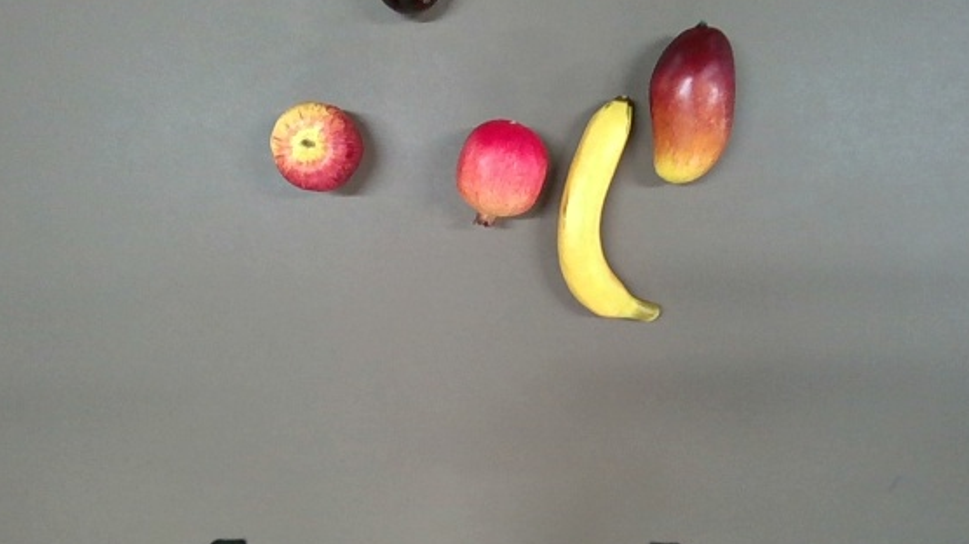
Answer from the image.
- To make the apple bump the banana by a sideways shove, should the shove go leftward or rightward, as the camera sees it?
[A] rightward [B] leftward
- [A]
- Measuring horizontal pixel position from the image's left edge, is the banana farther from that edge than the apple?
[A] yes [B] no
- [A]
